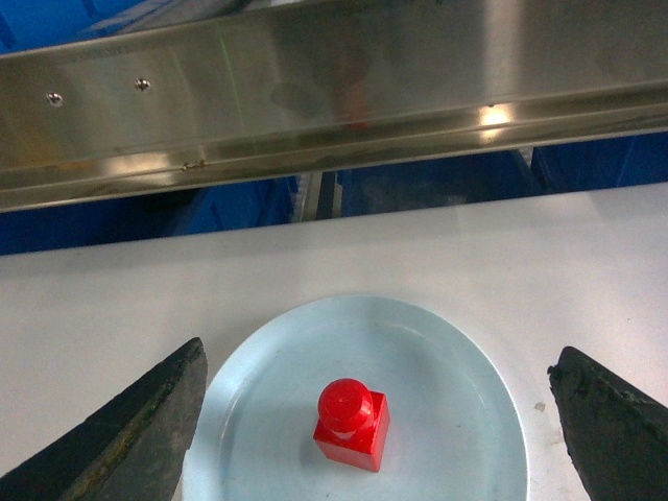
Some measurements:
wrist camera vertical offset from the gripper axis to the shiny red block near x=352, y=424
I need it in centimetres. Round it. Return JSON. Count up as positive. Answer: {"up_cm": -9}
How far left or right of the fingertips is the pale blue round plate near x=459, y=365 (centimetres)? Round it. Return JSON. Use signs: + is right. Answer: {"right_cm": 6}
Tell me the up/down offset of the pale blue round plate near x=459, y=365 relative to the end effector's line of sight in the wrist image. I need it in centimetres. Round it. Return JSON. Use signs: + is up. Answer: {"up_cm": -11}
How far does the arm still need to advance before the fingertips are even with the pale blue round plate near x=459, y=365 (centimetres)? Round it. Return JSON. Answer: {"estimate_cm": 11}
